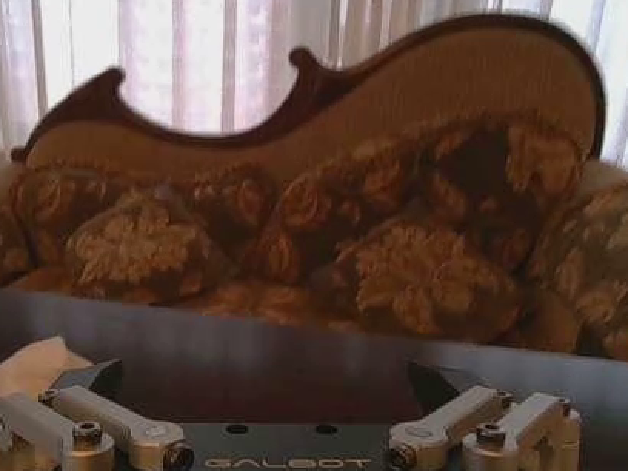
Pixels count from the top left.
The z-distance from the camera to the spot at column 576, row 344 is 119.4 centimeters.
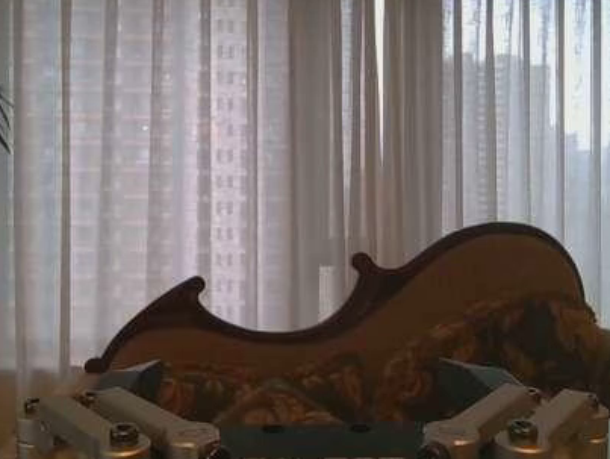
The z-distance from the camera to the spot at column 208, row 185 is 254.0 centimeters.
